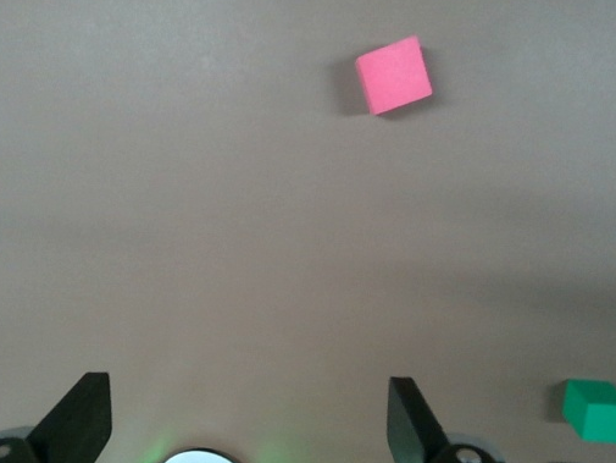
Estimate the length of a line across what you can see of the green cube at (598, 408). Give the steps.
Actual size: about 7.0 cm
Opposite edges: (595, 441), (601, 382)
Apparent size = sqrt((601 - 595)^2 + (441 - 382)^2) = 59 px
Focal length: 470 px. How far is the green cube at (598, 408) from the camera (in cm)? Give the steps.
Distance from the camera = focal length * actual size / apparent size = 470 * 7.0 / 59 = 55.8 cm
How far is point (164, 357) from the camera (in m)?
0.648
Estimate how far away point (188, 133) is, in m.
0.568
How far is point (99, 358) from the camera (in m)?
0.662
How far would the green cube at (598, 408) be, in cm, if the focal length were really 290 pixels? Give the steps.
Distance from the camera = focal length * actual size / apparent size = 290 * 7.0 / 59 = 34.4 cm
